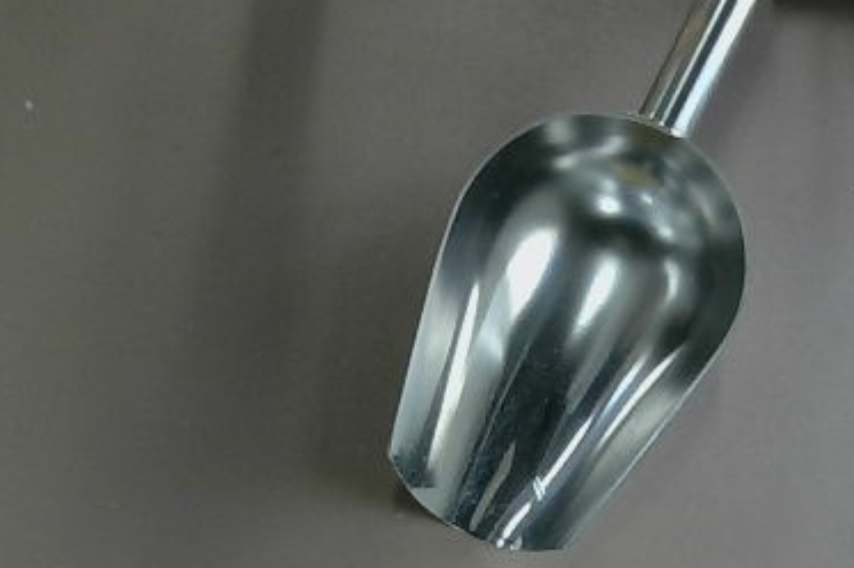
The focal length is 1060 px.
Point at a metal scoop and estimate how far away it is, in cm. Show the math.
Pixel: (589, 273)
Opposite edges: (487, 160), (744, 245)
Apparent size = √((744 - 487)² + (245 - 160)²) = 271 px
Physical size ≈ 8.6 cm
Distance = focal length · physical size / apparent size = 1060 · 8.6 / 271 = 33.6 cm
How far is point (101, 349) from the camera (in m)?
0.372
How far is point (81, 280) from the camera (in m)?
0.374
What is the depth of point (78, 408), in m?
0.370
